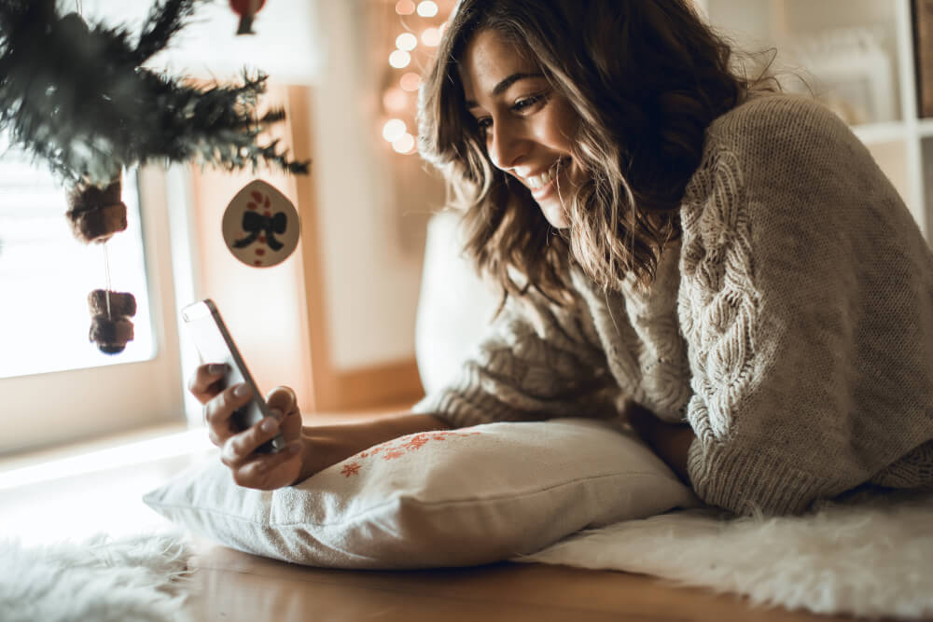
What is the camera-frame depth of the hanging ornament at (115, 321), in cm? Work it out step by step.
Edge pixels: (111, 290), (111, 355)
True size parallel to the image plane ≈ 6.1 cm
Size in the image = 355 − 290 = 65 px
Focal length ≈ 810 px
Distance = focal length × true size / size in the image = 810 × 6.1 / 65 = 76.0 cm
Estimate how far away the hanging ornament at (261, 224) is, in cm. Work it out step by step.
Edge pixels: (260, 179), (260, 268)
True size parallel to the image plane ≈ 8.6 cm
Size in the image = 268 − 179 = 89 px
Distance = focal length × true size / size in the image = 810 × 8.6 / 89 = 78.3 cm
